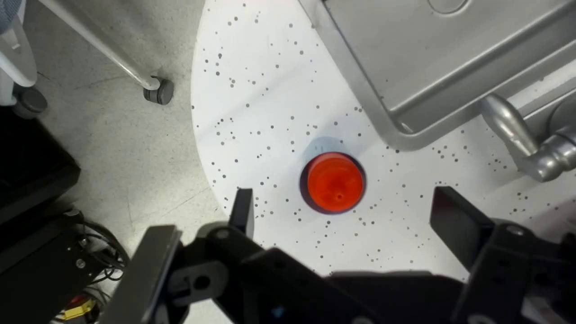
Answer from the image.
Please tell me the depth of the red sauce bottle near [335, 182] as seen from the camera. 20.2 centimetres.
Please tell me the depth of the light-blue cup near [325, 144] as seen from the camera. 28.1 centimetres.
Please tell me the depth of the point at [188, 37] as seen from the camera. 79.2 centimetres.
